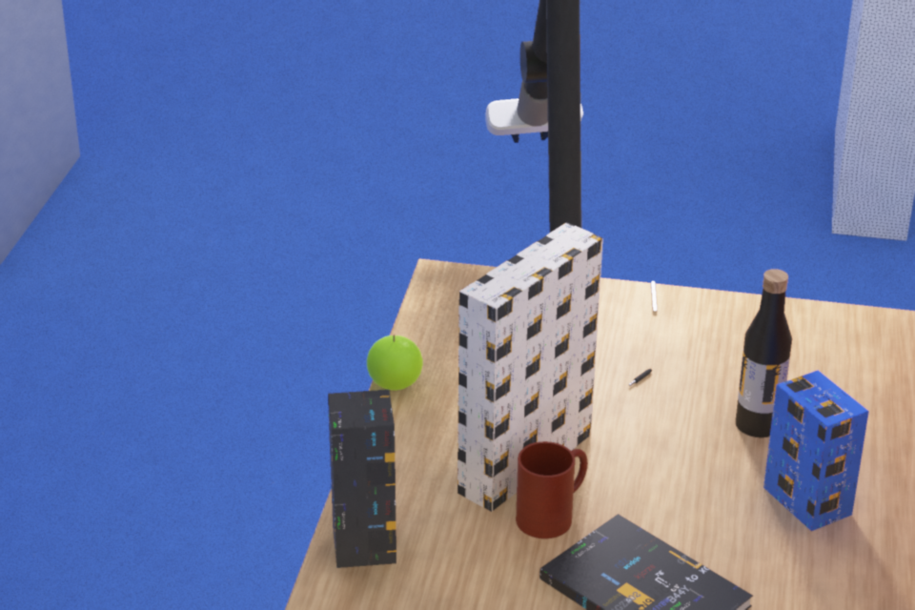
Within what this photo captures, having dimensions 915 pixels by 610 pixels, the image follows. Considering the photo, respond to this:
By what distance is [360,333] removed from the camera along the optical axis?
422.1cm

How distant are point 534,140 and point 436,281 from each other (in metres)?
2.32

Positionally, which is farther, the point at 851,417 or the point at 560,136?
the point at 560,136

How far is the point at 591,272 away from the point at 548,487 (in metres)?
0.27

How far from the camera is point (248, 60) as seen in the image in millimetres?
5378

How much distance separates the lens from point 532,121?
106.20 inches

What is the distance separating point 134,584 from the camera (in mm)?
3515

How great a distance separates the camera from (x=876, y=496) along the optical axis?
91.16 inches

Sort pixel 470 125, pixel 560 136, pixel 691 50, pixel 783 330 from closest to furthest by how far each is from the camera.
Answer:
1. pixel 783 330
2. pixel 560 136
3. pixel 470 125
4. pixel 691 50

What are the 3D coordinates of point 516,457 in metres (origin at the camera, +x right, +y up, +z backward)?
(0.072, -0.187, -2.280)

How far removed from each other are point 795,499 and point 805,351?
360 millimetres

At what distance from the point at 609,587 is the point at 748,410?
1.220ft

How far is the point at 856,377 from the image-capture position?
252.5cm

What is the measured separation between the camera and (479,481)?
2273 mm

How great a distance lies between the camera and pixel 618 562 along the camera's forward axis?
218.3 cm

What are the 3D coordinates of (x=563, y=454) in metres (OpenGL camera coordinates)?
(0.128, -0.180, -2.243)

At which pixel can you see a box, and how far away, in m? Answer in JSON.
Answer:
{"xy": [526, 359], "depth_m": 2.213}
